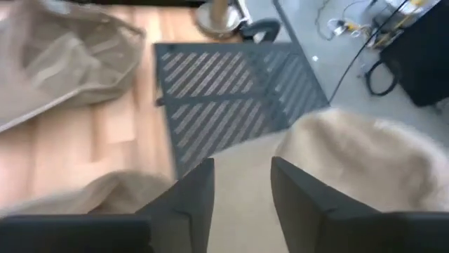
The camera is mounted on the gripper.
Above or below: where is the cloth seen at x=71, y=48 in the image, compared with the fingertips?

The cloth seen at x=71, y=48 appears above the fingertips in the image.

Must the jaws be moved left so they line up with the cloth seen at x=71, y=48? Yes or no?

yes

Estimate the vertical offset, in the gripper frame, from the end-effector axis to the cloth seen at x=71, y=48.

The gripper should go 4.7 centimeters up.

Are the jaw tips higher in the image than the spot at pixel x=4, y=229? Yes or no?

Yes.

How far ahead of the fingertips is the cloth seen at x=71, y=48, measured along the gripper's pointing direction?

29.2 centimeters or so.

